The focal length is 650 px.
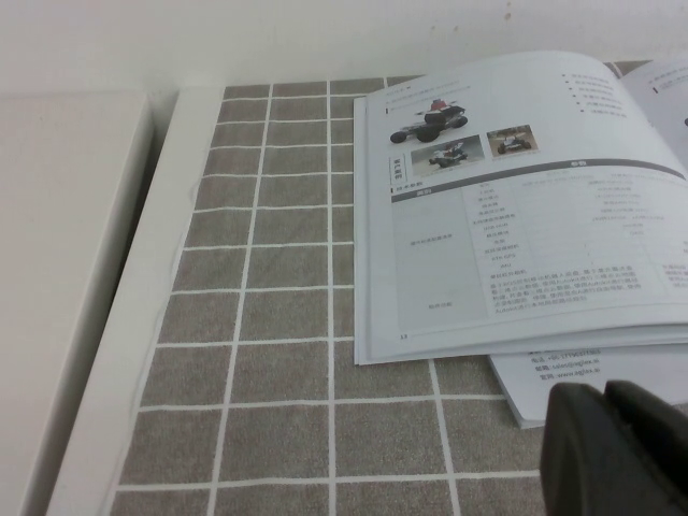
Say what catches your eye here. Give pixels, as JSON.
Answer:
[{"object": "tiled mat", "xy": [259, 356]}]

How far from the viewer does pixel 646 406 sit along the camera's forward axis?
0.099 m

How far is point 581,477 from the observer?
0.287 ft

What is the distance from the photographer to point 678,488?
8.2 centimetres

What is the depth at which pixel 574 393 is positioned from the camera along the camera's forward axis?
10.4cm
